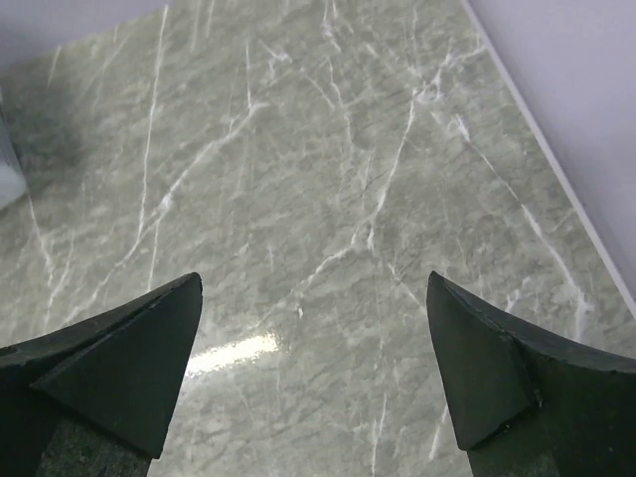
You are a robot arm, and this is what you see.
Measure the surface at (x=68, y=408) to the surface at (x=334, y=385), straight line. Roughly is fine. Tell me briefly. Just about 28 cm.
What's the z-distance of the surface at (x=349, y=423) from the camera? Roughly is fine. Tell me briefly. Around 32 cm.
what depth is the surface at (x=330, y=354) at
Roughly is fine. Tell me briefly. Depth: 34 cm.
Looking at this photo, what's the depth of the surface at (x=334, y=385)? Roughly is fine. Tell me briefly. 33 cm or so.
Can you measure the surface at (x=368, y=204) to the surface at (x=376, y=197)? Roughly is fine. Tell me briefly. approx 1 cm
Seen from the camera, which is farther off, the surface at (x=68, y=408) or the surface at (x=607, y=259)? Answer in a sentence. That's the surface at (x=607, y=259).
